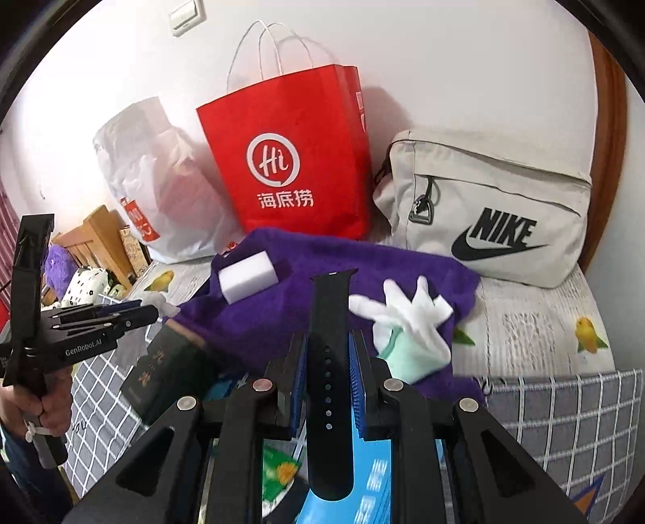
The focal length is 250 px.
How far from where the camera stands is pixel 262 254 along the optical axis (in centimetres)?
36.5

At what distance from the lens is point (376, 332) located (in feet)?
0.852

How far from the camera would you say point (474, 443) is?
0.157 ft

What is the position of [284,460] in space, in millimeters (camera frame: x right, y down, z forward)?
(-41, 177, 184)

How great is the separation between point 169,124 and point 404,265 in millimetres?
443

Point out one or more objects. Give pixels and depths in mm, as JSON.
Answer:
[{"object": "black watch strap", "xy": [329, 387], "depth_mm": 104}, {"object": "beige Nike bag", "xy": [492, 209], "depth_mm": 249}, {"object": "small green packet", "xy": [282, 472], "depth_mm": 173}]

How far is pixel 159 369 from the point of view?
208 mm

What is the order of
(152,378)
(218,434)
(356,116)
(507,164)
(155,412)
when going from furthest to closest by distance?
(356,116)
(507,164)
(152,378)
(155,412)
(218,434)

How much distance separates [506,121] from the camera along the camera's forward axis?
0.915 feet

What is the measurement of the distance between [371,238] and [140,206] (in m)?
0.406

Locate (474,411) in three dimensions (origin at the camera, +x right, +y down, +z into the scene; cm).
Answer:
(4.7, 4.4, 6.0)

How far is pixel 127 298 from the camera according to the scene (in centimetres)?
40.0

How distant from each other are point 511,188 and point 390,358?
254 mm

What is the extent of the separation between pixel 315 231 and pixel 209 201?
20.6 centimetres

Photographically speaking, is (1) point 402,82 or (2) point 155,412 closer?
(2) point 155,412

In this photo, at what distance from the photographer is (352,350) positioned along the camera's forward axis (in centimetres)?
10.5

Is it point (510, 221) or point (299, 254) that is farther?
point (299, 254)

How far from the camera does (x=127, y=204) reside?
0.326m
